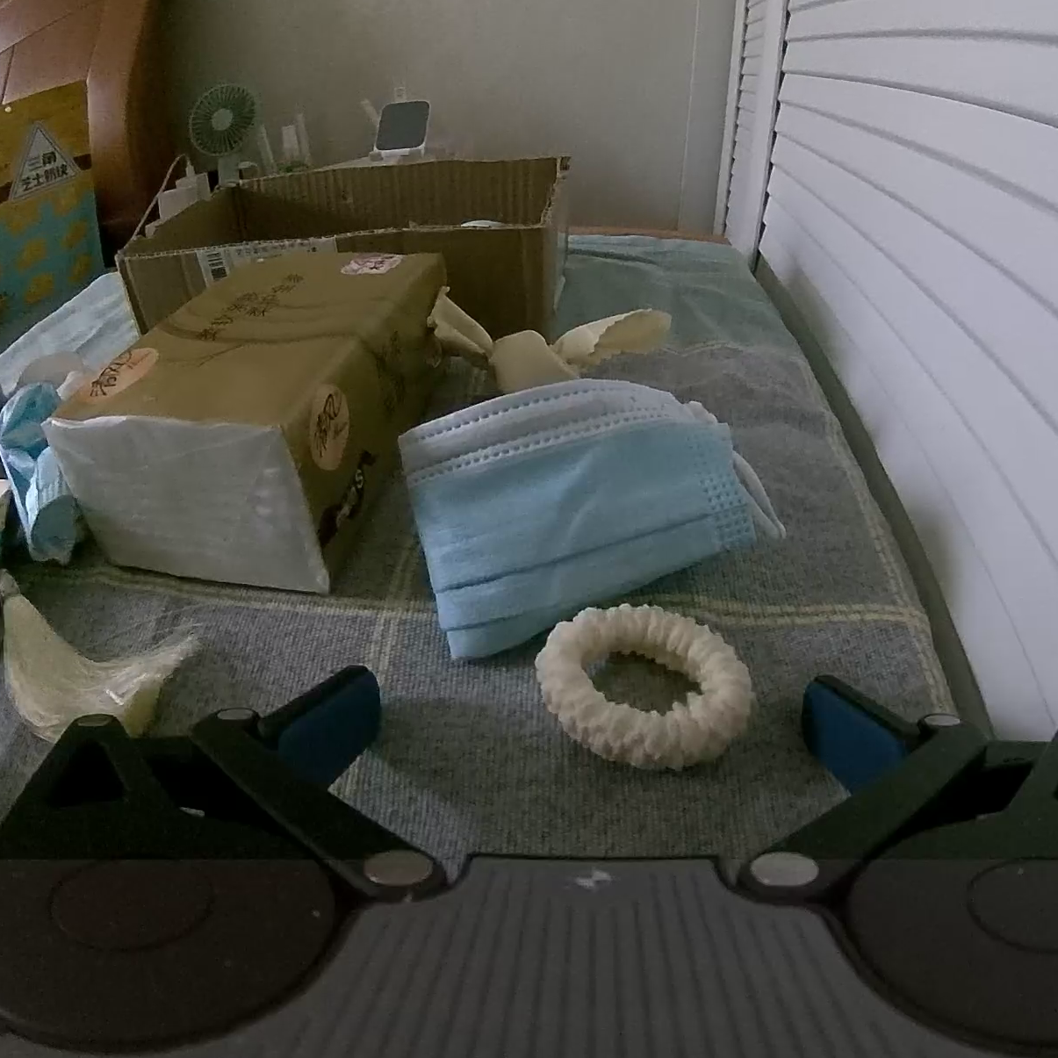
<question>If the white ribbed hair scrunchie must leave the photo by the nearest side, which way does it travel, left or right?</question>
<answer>Right</answer>
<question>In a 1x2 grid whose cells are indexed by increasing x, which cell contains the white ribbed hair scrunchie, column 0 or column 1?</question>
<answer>Column 1</answer>
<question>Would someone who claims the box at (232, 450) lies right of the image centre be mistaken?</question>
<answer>Yes</answer>
